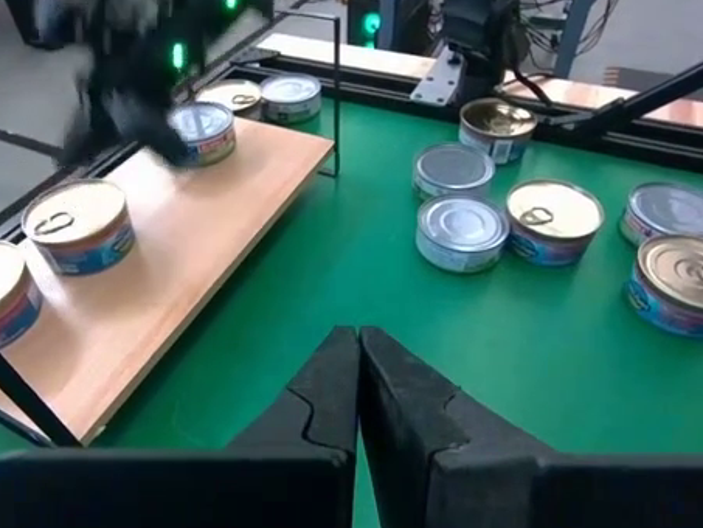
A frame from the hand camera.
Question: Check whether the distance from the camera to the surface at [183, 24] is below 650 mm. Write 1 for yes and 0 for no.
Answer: 1

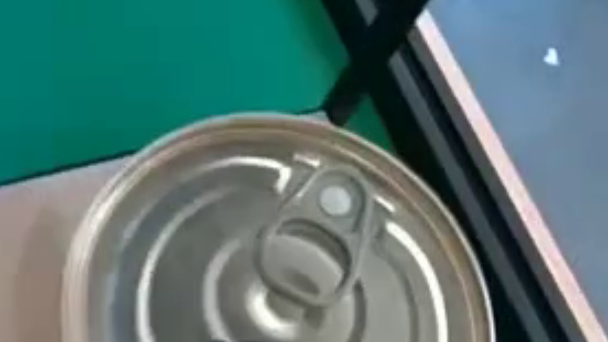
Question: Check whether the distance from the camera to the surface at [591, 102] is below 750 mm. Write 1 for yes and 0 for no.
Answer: 0

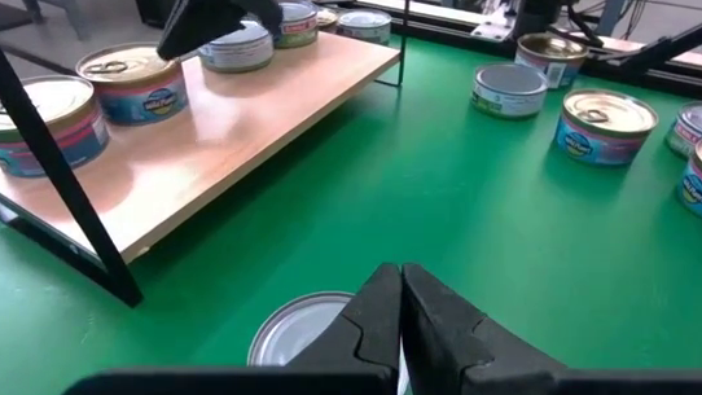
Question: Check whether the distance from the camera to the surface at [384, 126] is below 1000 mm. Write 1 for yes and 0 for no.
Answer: 1

